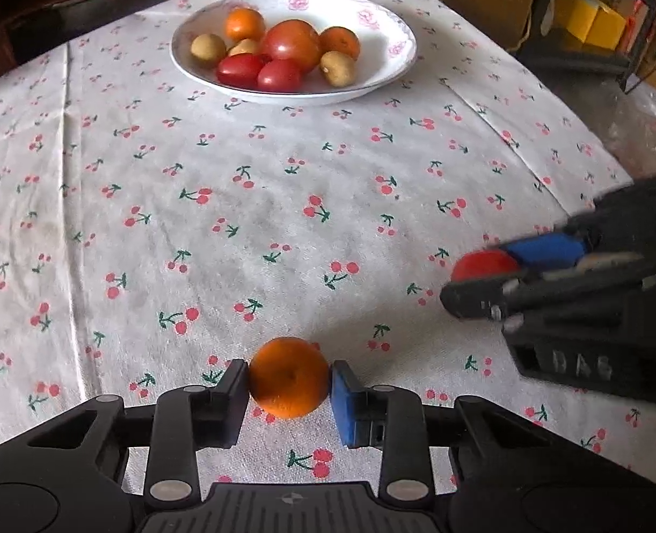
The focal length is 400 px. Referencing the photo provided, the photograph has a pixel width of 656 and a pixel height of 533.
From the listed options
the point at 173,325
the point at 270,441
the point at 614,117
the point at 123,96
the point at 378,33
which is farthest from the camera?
the point at 614,117

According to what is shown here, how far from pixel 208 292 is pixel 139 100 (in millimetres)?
178

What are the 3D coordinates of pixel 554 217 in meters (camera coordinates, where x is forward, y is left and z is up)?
(0.227, -0.145, 0.032)

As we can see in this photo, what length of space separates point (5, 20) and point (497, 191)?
51.7 centimetres

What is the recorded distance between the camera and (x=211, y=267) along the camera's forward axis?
0.19 meters

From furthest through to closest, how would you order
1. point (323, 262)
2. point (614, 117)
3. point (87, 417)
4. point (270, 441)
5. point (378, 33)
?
point (614, 117), point (378, 33), point (323, 262), point (270, 441), point (87, 417)

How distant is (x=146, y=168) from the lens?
8.77 inches

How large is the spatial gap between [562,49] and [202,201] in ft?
3.07

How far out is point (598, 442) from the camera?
0.16 m

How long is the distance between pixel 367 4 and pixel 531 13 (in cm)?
48.8

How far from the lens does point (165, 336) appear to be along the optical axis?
17.1 centimetres

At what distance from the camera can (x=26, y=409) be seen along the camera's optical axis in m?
0.14

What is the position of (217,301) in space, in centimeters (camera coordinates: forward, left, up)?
(18.3, 5.2, -1.6)

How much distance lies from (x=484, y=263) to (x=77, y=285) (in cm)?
20.0

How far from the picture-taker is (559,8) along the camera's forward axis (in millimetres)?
713

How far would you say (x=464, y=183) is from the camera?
0.762 ft

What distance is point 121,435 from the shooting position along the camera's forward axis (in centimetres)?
8.1

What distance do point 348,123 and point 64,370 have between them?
221 millimetres

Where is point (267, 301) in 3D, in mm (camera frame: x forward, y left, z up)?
(185, 28, -16)

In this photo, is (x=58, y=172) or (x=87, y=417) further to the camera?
(x=58, y=172)

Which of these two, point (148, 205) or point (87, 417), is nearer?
point (87, 417)

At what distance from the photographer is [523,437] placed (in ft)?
0.26

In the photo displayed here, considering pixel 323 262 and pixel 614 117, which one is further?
pixel 614 117
